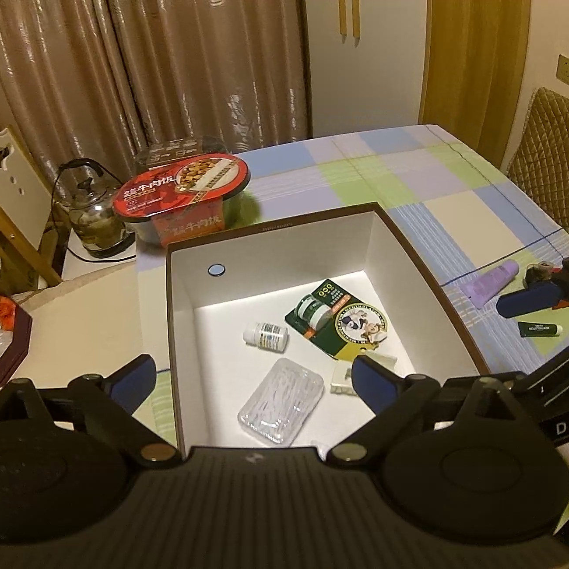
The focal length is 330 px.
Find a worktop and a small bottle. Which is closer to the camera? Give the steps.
Worktop: at (413, 174), depth ≈ 57.7 cm
Small bottle: at (265, 335), depth ≈ 35.8 cm
Compare the depths: 35.8 < 57.7
Answer: small bottle
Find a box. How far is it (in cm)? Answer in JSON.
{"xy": [396, 284], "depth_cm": 34.4}
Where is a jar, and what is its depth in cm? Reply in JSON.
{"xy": [314, 310], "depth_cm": 36.6}
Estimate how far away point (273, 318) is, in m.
0.398
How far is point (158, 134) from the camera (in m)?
1.375
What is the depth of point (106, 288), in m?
0.821
